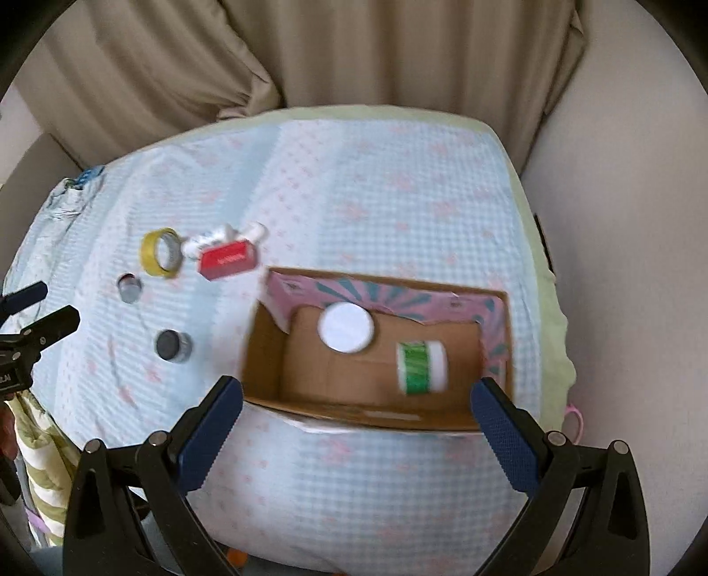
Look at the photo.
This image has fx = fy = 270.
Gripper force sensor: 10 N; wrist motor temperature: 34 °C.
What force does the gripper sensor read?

The gripper force sensor reads 10 N.

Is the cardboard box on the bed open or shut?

The cardboard box is open at the top.

the depth at the white jar seen at (345,327) in centimetres? Number only.

35

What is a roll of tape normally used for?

Sticking or sealing things.

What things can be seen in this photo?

A bed with a patterned sheet holds a cardboard box with two containers in it, a yellow roll of tape, a small red box, white bottles and small dark-topped items, with curtains behind and gripper parts at the edges.

